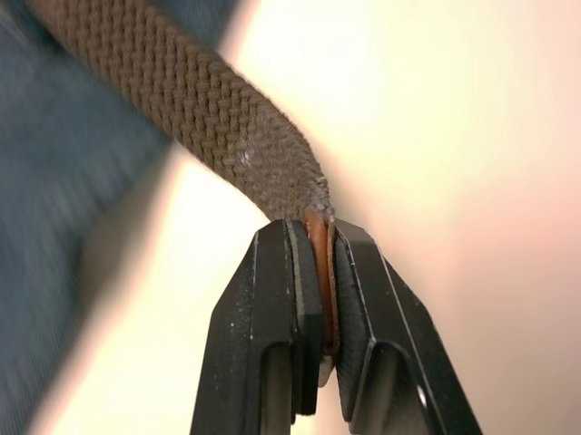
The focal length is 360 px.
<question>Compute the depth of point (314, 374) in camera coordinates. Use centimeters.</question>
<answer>6.2 cm or so.</answer>
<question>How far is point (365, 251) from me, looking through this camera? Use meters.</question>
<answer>I'd estimate 0.071 m.</answer>
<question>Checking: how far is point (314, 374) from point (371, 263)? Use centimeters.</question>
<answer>approx 2.3 cm</answer>
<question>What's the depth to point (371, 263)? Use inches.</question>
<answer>I'd say 2.7 in.</answer>
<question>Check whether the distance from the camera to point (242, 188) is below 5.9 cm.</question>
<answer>nope</answer>
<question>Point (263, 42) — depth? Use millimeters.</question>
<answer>Roughly 129 mm.</answer>
